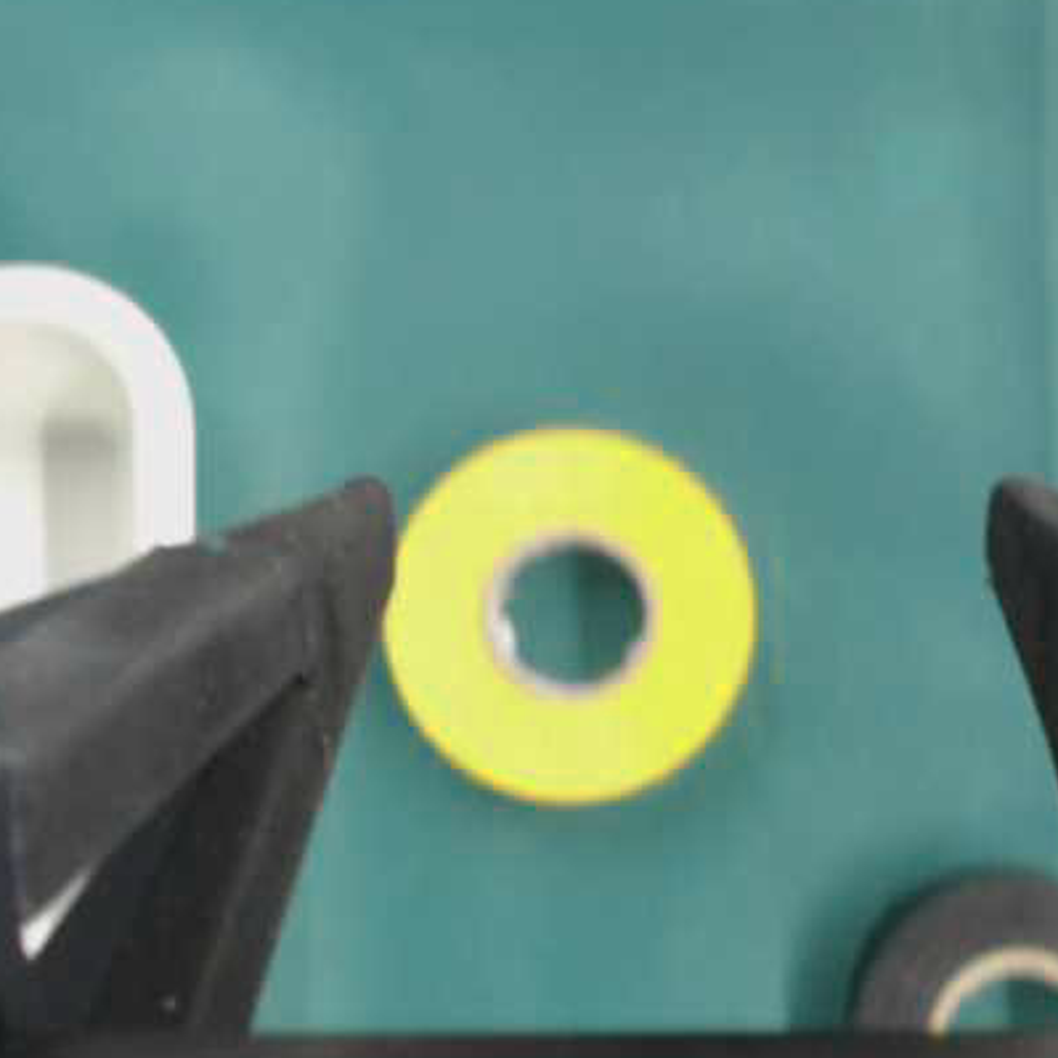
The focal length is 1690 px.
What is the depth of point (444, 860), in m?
0.353
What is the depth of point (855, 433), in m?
0.362
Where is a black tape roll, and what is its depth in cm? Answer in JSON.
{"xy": [985, 929], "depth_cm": 33.5}
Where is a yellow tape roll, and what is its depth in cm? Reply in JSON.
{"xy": [536, 491], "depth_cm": 34.4}
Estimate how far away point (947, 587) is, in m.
0.359
